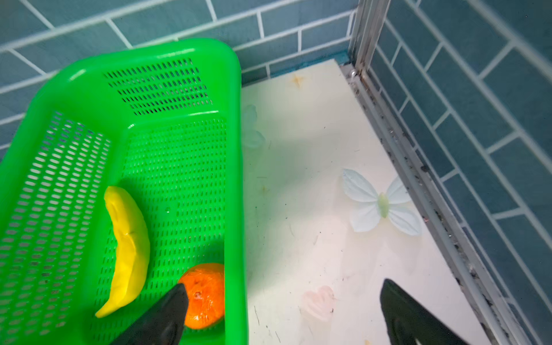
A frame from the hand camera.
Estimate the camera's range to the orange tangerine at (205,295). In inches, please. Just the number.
7.5
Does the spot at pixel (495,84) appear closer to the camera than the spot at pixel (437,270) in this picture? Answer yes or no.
Yes
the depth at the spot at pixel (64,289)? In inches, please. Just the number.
8.9
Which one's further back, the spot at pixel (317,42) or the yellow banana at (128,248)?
spot at pixel (317,42)
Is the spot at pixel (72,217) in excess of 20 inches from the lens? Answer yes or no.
No
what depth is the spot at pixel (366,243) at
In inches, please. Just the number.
9.5
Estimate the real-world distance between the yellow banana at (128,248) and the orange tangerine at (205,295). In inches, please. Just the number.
4.4
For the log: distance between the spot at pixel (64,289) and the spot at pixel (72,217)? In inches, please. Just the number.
3.1
